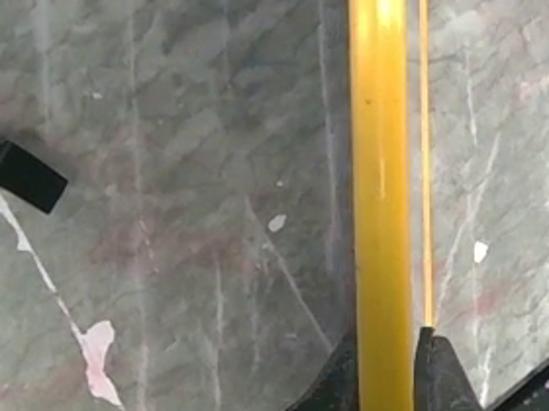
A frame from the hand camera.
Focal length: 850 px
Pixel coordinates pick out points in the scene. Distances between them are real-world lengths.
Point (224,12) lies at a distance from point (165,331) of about 12.0 cm.
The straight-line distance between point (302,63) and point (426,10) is 6.6 cm.
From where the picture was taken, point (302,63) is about 34.2 cm away.
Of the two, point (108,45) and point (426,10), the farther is point (426,10).
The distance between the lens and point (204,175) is 32.6 cm.
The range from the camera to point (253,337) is 34.0 cm.
